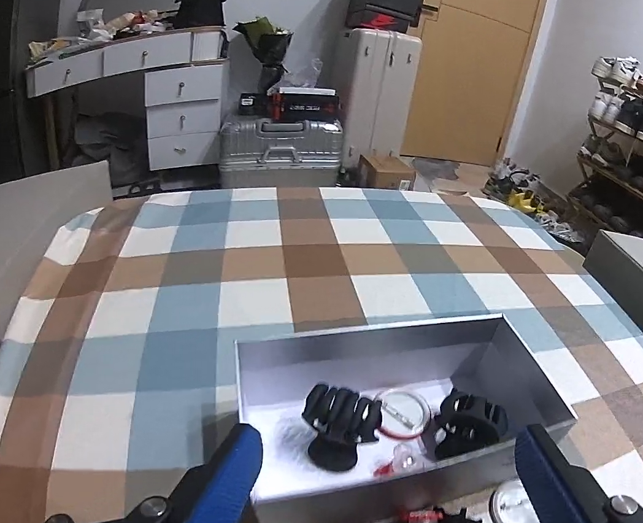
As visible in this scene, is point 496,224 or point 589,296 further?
point 496,224

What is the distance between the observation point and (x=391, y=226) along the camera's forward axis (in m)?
0.470

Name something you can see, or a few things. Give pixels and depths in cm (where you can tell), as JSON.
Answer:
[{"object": "wooden door", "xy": [480, 35], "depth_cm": 181.2}, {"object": "silver box", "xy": [388, 502], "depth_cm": 15.4}, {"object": "white dresser", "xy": [173, 97], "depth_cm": 140.4}, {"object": "clear round case", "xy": [514, 508]}, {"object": "red-rimmed ring", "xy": [404, 413]}]

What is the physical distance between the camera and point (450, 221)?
49.8 centimetres

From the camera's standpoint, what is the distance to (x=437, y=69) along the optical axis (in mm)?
1931

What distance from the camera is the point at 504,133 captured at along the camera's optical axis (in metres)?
2.187

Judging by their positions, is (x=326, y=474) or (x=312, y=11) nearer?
(x=326, y=474)

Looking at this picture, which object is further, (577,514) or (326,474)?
(326,474)

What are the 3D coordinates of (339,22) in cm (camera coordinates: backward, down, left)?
(-170.7, -126.9, -3.1)

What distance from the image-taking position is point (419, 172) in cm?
197.9

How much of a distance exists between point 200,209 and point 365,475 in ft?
1.286

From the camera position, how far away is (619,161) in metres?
1.187

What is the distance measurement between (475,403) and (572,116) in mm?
2160

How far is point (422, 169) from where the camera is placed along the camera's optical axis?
2.027 metres

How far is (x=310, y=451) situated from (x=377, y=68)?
1.556 meters

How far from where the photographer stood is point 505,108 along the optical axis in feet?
6.870

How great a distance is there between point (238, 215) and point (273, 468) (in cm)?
33.2

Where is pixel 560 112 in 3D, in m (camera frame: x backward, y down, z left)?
(-1.771, -0.952, -1.318)
